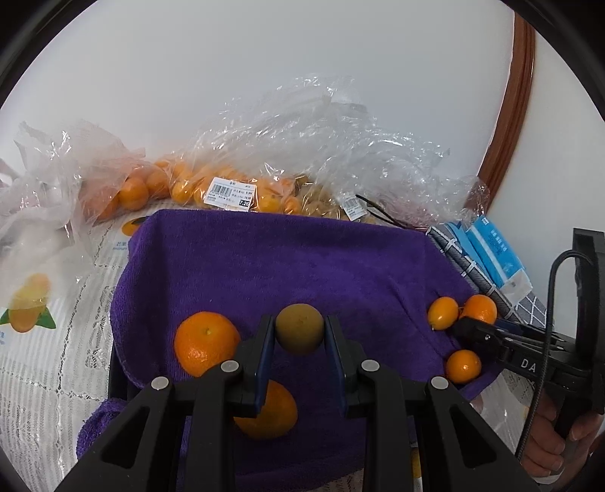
camera range to the surface at column 293, row 190 (inches): 11.5
camera range to the surface at column 382, row 245 (inches): 10.4
camera range to the surface at column 205, row 302 (inches): 6.4
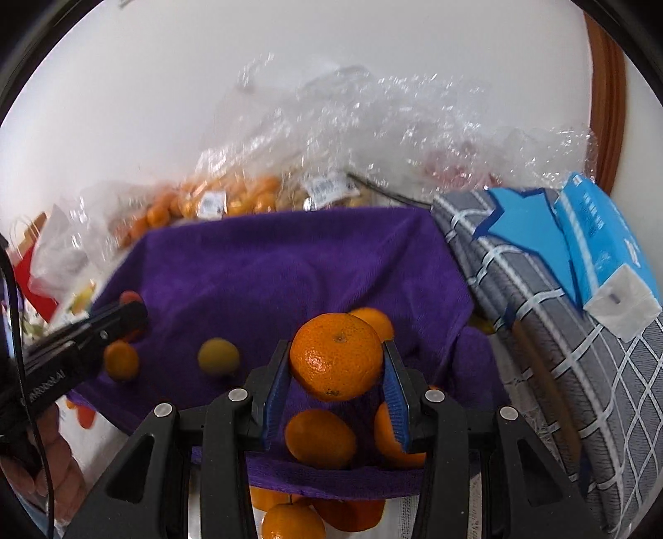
camera range to the surface at column 232, row 75 (inches): 10.1
camera range to the surface at column 277, row 477 (inches): 3.3
camera range to the surface at column 171, row 196 (inches): 13.4
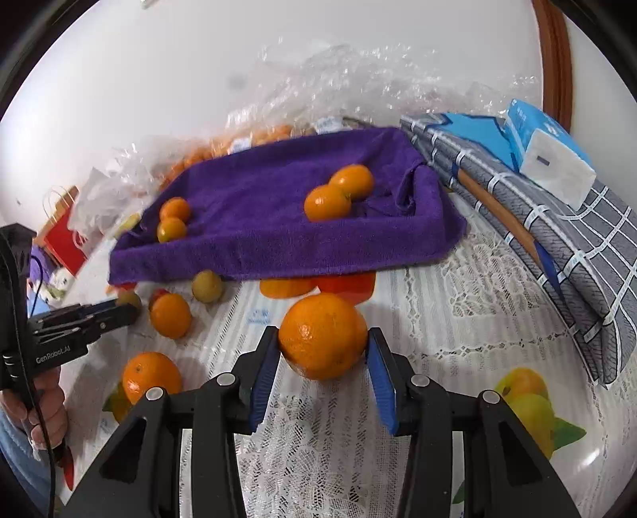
camera range to the surface at column 321, row 318 (inches): 3.9
camera range to the surface at column 288, row 95 (inches): 14.0
camera range to the surface at column 209, row 302 (inches): 6.6
